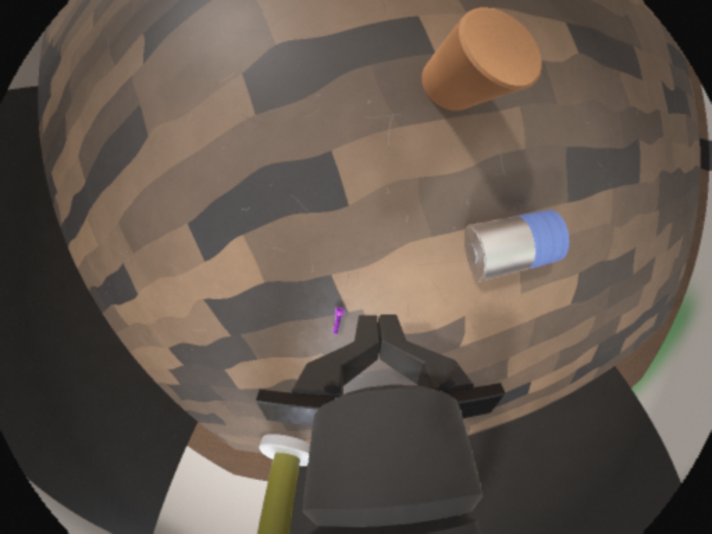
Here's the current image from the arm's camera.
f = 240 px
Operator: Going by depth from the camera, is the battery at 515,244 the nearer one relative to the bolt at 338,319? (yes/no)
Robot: Yes
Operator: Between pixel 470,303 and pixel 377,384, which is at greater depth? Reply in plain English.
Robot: Probably pixel 377,384.
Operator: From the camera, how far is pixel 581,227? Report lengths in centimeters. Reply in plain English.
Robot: Pixel 581,227 sits about 13.0 cm away.
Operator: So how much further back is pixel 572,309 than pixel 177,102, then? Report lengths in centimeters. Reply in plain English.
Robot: 6.1 cm behind.
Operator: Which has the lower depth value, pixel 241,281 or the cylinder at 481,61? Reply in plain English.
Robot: It looks like the cylinder at 481,61 is nearer.
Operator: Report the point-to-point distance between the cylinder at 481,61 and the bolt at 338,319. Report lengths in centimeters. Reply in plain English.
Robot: Just about 16.3 cm.
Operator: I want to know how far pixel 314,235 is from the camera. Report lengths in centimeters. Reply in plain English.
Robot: 14.5 cm or so.
